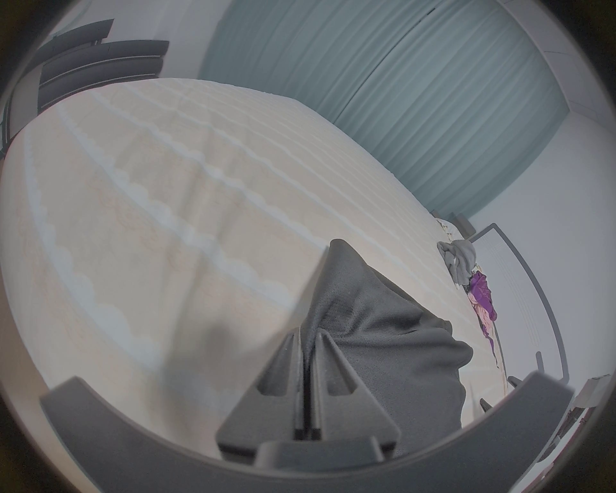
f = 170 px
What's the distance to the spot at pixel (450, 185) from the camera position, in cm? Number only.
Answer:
124.3
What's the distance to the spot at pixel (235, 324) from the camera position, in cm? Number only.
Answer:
9.1
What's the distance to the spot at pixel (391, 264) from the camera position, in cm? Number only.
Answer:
24.4
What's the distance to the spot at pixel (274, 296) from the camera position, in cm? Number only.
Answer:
11.6
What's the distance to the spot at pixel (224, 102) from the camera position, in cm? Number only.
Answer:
27.9
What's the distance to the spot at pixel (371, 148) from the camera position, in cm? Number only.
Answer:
128.3
